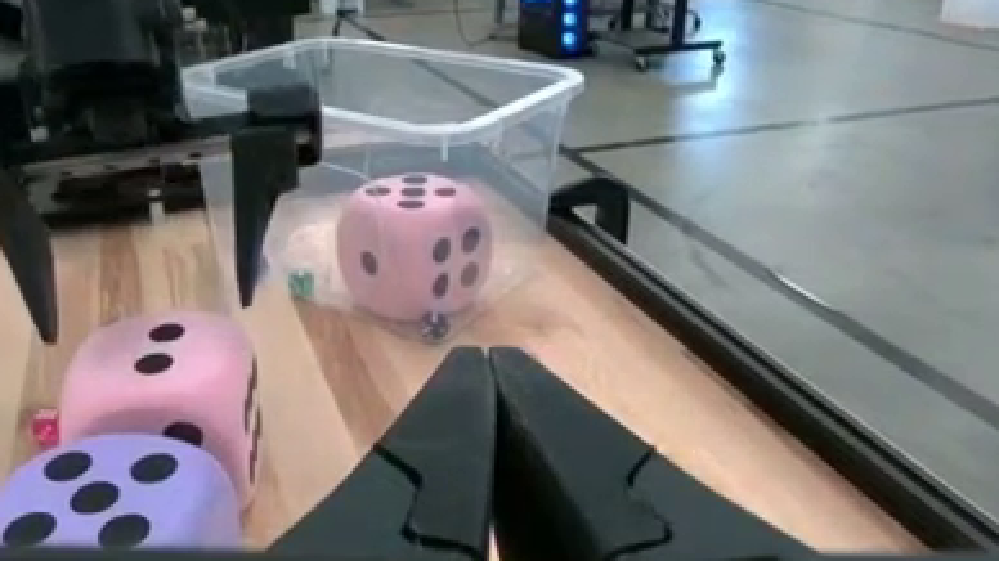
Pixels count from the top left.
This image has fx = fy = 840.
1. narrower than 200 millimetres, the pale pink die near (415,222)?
Yes
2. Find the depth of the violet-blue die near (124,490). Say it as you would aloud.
Three hundred millimetres
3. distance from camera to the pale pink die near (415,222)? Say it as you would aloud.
Five hundred twenty-two millimetres
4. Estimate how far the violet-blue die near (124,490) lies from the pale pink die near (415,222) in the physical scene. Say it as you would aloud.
Two hundred sixty-six millimetres
